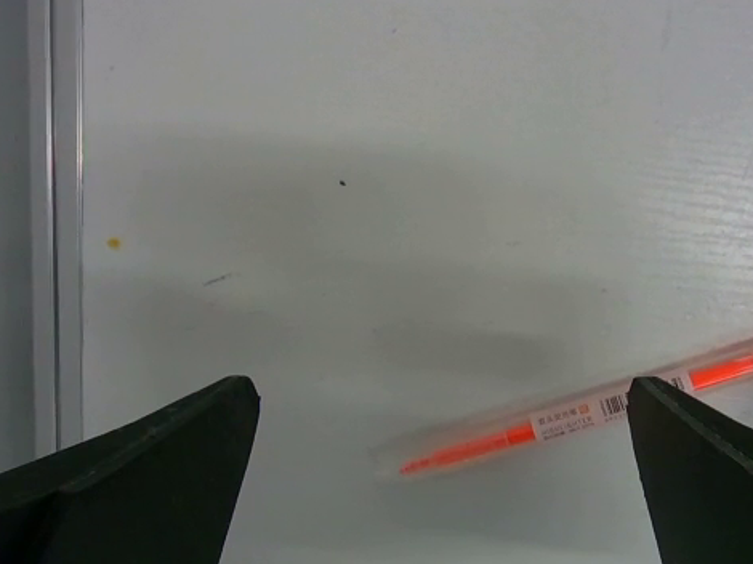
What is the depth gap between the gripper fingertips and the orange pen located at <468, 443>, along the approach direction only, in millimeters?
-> 14 millimeters
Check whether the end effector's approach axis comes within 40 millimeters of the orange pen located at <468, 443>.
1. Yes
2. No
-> 2
